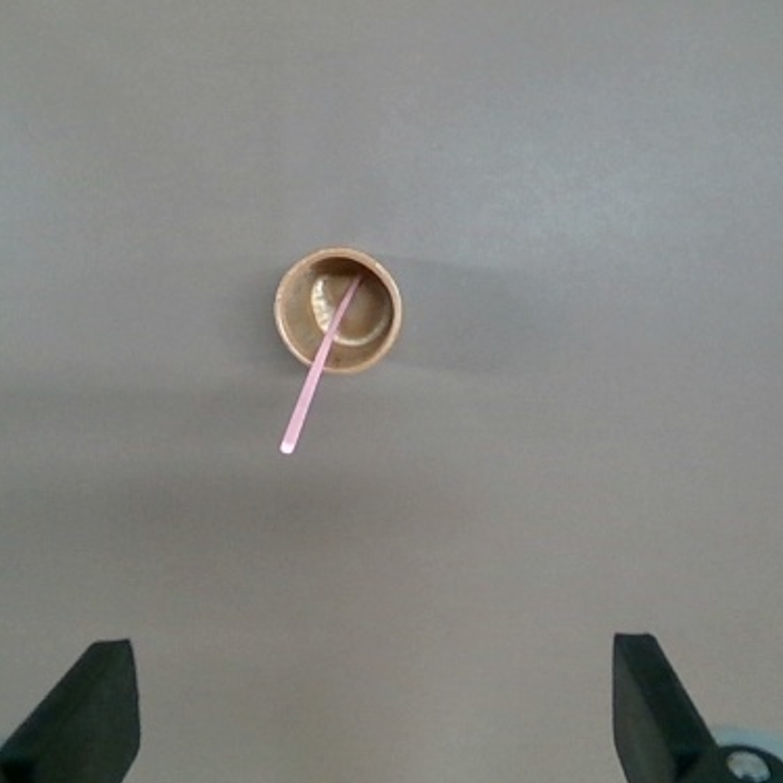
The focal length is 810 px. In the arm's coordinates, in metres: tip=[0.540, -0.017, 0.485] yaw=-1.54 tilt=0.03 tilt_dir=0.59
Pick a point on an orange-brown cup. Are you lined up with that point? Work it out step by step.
Orange-brown cup: at (295, 310)
Where the gripper would land: (420, 377)
Error right in the image: about -0.084 m
Error up in the image: about 0.057 m
Image right, in the arm's axes = (cos(yaw), sin(yaw)) = (cos(-1.54), sin(-1.54)) = (0.031, -1.000)
Image up, in the arm's axes = (-sin(yaw), cos(yaw)) = (1.000, 0.031)
Move = error right * image right + error up * image up = -0.084 * (0.031, -1.000) + 0.057 * (1.000, 0.031) = (0.054, 0.086) m
Target = tip + move = (0.540, -0.017) + (0.054, 0.086) = (0.594, 0.069) m
Length of the move = sqrt(0.054^2 + 0.086^2) = 0.102 m
Lined up (within 0.02 m)? 0.102 >= 0.02, so no
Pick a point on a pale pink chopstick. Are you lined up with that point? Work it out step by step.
Pale pink chopstick: at (324, 351)
Where the gripper would land: (420, 377)
Error right in the image: about -0.060 m
Error up in the image: about 0.030 m
Image right, in the arm's axes = (cos(yaw), sin(yaw)) = (cos(-1.54), sin(-1.54)) = (0.031, -1.000)
Image up, in the arm's axes = (-sin(yaw), cos(yaw)) = (1.000, 0.031)
Move = error right * image right + error up * image up = -0.060 * (0.031, -1.000) + 0.030 * (1.000, 0.031) = (0.028, 0.061) m
Target = tip + move = (0.540, -0.017) + (0.028, 0.061) = (0.568, 0.044) m
Length of the move = sqrt(0.028^2 + 0.061^2) = 0.067 m
Lined up (within 0.02 m)? 0.067 >= 0.02, so no
